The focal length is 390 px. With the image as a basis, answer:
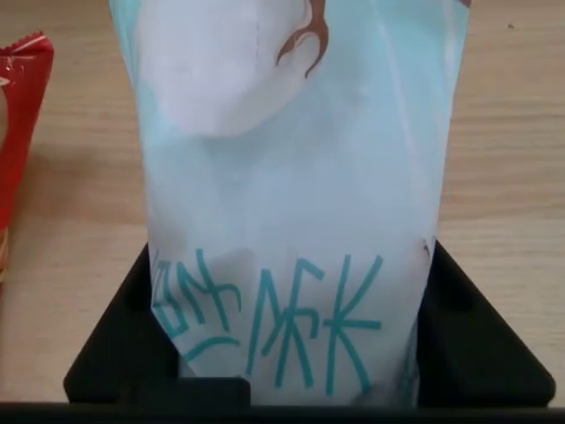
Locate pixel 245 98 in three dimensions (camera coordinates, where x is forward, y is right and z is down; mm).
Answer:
(66, -6, -20)

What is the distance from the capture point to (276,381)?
7.5 centimetres

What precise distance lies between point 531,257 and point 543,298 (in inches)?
0.75

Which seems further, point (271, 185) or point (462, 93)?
point (462, 93)

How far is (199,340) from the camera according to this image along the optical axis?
0.245 ft

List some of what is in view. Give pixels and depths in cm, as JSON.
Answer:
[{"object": "tissue pack", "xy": [284, 201], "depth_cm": 6.8}]

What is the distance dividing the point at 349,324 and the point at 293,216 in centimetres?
2.4

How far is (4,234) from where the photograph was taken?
175 millimetres

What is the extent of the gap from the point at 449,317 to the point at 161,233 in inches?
2.37

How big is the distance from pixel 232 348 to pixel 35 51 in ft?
0.533

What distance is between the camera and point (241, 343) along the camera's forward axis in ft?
0.241

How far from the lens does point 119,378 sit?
0.068 metres

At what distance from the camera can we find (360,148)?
70mm

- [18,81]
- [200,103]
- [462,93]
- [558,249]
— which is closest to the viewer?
[200,103]

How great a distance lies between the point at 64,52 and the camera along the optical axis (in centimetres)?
23.2

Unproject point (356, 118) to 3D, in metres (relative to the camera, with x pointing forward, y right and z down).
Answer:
(0.069, 0.013, -0.017)

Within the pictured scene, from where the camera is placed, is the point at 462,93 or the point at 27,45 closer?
the point at 27,45

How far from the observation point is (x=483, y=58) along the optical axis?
228 mm
